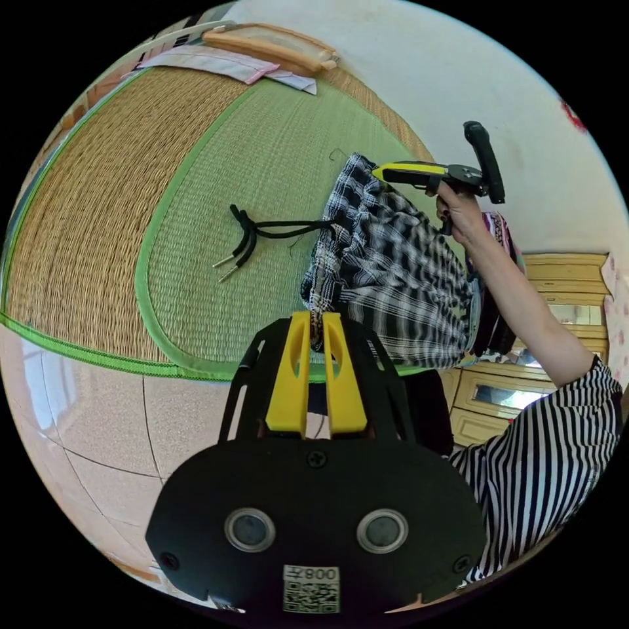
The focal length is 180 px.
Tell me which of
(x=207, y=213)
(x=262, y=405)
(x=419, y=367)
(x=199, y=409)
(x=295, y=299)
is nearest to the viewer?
(x=262, y=405)

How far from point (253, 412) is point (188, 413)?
2.102 feet

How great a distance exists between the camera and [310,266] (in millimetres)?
188

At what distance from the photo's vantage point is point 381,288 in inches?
10.08

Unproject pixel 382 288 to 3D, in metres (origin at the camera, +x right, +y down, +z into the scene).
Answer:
(0.094, -0.045, 0.257)

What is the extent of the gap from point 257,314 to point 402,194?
381mm

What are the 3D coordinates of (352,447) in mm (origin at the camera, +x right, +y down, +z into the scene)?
(11, 40, 50)

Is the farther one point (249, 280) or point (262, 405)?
point (249, 280)

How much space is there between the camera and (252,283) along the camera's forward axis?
15.7 cm

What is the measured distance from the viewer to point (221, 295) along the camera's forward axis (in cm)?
14.2

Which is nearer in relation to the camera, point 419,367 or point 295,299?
point 295,299

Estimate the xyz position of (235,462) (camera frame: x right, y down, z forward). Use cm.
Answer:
(-2.6, 4.5, 4.4)

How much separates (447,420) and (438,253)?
17.46 inches

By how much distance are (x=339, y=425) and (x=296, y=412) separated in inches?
0.68

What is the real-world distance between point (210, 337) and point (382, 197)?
12.56 inches

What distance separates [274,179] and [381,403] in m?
0.221

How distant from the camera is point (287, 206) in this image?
0.568 ft

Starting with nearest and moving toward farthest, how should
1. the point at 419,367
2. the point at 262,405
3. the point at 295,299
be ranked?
the point at 262,405 → the point at 295,299 → the point at 419,367

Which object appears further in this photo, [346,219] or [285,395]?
[346,219]

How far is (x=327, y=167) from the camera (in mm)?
203

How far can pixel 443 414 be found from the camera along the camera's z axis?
0.364m

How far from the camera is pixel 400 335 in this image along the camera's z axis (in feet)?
0.943

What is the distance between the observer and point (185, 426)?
46.5 cm
